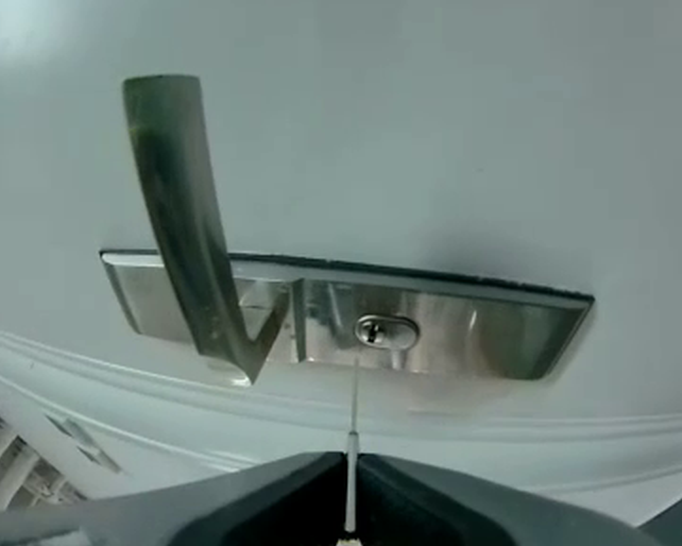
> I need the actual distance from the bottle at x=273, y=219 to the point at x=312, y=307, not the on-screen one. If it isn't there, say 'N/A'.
N/A
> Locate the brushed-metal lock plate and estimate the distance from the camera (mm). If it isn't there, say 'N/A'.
x=503, y=335, 153 mm
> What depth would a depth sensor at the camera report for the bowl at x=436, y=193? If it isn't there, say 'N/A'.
N/A
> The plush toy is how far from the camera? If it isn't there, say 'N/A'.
N/A
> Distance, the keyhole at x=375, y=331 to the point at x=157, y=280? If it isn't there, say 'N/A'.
140 mm
